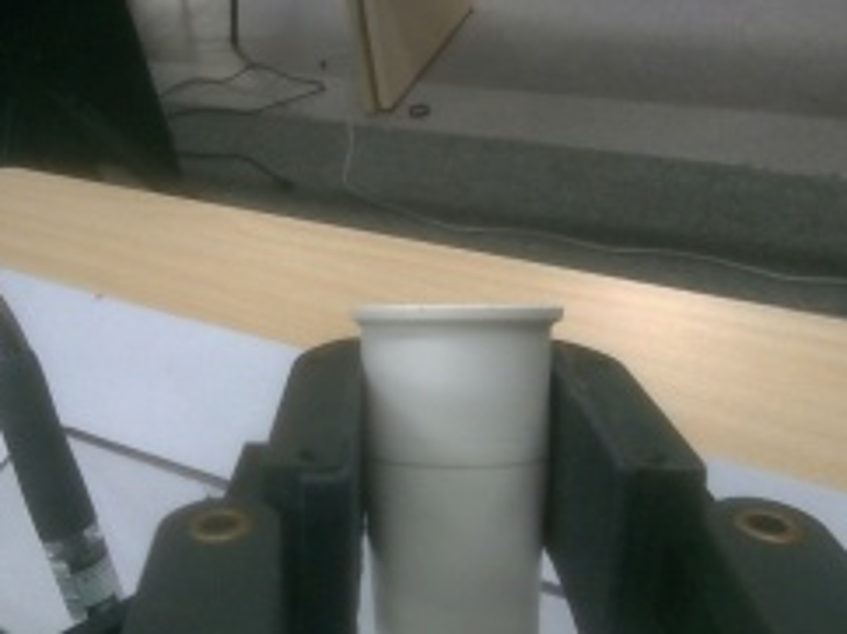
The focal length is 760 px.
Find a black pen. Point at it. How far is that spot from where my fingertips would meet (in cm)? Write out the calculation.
Where the fingertips would meet: pixel (444, 395), depth ≈ 11.2 cm
Black pen: pixel (12, 376), depth ≈ 14.6 cm
Forward = object depth - fingertip depth = 14.6 - 11.2 = 3.4 cm
Right of the fingertips ≈ -8.0 cm
Down from the fingertips ≈ -0.2 cm
Straight-line distance = √(forward² + right² + down²) = √(3.4² + (-8.0)² + (-0.2)²) = 8.7 cm
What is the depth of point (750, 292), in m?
1.240
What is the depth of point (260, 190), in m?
1.599
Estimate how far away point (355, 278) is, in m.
0.373
